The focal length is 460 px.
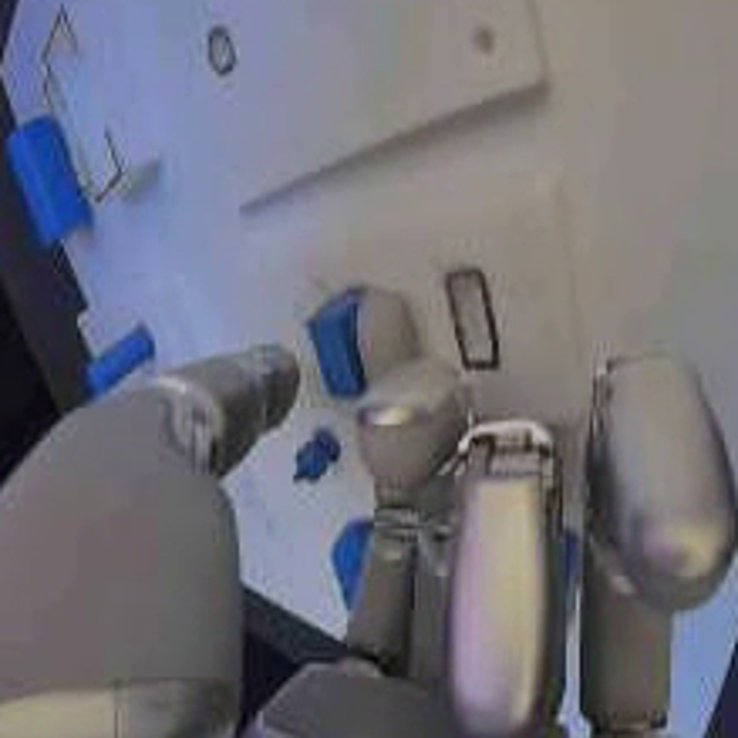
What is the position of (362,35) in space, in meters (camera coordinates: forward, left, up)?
(0.100, 0.001, 0.064)

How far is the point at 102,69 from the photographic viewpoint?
0.151m

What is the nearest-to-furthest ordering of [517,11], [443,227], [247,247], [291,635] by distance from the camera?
[517,11]
[443,227]
[247,247]
[291,635]

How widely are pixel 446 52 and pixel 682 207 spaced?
57 millimetres

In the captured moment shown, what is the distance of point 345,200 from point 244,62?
4.6 cm

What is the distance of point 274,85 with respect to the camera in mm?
121

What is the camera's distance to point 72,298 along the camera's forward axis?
1.093ft

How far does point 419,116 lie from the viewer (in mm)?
101

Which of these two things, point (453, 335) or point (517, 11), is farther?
point (453, 335)

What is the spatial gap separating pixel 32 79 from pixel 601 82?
303 millimetres

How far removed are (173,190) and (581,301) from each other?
160 mm

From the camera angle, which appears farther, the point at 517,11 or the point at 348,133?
the point at 348,133

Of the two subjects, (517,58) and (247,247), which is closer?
(517,58)

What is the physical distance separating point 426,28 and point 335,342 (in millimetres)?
69

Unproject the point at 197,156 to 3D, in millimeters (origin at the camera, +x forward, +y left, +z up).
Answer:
(159, 64, 66)

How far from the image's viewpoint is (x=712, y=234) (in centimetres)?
8.0

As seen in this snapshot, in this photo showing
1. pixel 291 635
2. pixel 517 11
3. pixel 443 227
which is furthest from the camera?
pixel 291 635

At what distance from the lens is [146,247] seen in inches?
8.34

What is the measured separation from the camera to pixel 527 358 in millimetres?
113

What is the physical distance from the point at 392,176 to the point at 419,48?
0.032 meters

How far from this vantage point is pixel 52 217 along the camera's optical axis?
21.5 cm

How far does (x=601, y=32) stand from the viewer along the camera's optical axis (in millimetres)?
77

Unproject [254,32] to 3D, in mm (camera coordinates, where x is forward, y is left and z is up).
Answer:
(116, 31, 78)
